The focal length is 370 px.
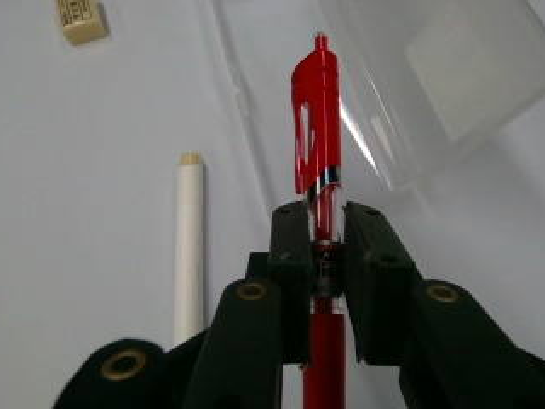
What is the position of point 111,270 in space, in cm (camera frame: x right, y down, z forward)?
(-7.7, 3.2, 18.0)

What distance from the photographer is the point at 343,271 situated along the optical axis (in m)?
0.094

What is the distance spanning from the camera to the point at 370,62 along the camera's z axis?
0.718 feet

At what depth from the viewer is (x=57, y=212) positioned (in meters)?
0.193

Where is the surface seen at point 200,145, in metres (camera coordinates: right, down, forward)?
(-0.039, -0.032, 0.204)

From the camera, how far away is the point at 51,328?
172mm

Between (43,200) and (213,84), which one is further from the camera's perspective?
(213,84)

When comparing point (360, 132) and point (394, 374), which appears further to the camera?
point (360, 132)

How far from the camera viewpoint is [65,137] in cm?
21.0

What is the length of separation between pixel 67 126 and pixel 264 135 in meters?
0.113

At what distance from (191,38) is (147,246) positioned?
13.5 cm

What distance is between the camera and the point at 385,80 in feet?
0.699

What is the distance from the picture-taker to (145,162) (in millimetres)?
202

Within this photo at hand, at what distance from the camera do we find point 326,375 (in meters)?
0.090

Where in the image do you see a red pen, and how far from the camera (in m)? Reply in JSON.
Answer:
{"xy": [317, 128], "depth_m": 0.098}

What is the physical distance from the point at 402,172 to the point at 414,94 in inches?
2.03

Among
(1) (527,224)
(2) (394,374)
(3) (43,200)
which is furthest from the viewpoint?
(3) (43,200)

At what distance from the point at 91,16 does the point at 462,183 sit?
0.236 metres
